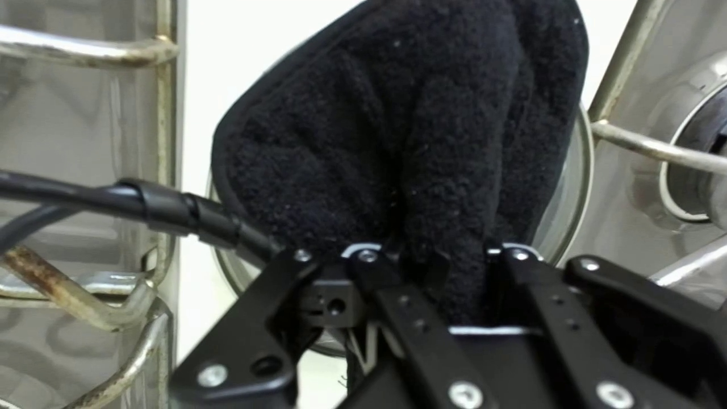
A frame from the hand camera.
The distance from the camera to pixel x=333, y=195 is six inches.
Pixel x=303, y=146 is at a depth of six inches.
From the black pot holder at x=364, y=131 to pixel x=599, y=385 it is four inches.
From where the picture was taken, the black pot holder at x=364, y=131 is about five inches away.
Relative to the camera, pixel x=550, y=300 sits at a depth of four inches.
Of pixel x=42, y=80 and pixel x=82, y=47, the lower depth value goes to pixel x=82, y=47.
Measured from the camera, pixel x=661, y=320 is four inches away.
